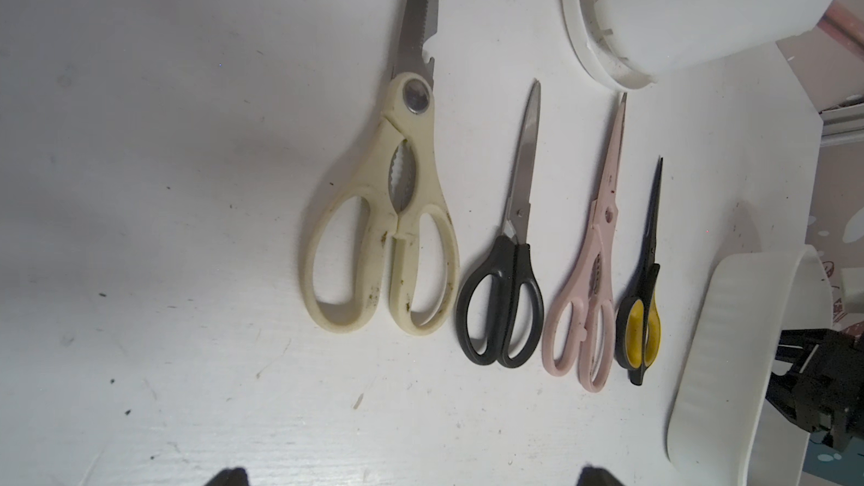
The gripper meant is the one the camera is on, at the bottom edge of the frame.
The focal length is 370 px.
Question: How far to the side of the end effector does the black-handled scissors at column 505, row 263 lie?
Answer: 5.5 cm right

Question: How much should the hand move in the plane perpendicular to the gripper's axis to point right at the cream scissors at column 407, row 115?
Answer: 0.4 cm left, 7.3 cm up

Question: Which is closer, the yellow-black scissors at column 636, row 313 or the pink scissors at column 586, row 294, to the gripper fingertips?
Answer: The pink scissors

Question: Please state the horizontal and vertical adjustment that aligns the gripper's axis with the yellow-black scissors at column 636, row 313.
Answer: 18.1 cm right, 7.3 cm down

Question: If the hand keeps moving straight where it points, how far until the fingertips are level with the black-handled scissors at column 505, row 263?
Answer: 13.9 cm

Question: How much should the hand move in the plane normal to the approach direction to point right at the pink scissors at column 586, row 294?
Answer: 12.4 cm right, 4.4 cm down

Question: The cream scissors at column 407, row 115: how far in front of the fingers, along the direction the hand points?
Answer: 12.9 cm

